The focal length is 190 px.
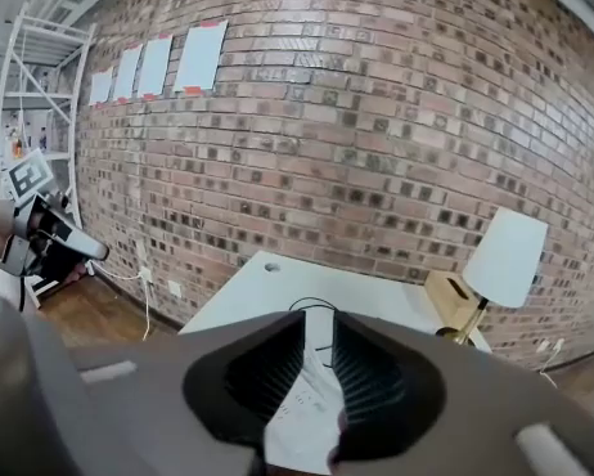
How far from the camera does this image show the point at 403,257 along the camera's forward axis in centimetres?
65.5

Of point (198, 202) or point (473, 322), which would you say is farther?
point (198, 202)

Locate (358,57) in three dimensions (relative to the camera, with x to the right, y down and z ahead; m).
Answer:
(0.182, -0.577, 0.449)

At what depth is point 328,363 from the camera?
0.377 meters

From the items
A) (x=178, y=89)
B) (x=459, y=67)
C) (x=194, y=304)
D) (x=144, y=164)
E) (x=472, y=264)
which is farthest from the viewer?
(x=194, y=304)

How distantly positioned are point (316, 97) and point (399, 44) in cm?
33.9

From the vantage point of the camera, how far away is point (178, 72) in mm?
599

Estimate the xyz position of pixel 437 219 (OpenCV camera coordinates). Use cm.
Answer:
(49.0, -5.6, 57.4)

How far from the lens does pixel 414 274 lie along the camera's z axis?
2.190 feet

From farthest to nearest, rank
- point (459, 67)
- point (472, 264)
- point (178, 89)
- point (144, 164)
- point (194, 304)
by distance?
1. point (194, 304)
2. point (144, 164)
3. point (178, 89)
4. point (459, 67)
5. point (472, 264)

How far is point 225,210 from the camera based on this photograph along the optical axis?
0.762 m

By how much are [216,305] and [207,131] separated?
61.9 cm

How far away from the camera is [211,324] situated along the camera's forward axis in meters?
0.428

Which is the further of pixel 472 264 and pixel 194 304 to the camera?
pixel 194 304

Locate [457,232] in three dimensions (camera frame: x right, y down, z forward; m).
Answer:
(0.577, -0.008, 0.570)

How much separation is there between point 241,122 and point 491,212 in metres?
0.986

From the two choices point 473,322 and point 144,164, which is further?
point 144,164

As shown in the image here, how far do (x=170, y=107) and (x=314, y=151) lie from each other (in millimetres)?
671

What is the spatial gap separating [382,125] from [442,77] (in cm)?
27.9

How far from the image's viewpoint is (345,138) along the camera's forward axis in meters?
0.560

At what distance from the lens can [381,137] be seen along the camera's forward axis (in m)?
0.529

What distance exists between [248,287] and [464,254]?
781 mm

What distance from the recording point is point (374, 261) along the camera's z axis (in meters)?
0.688
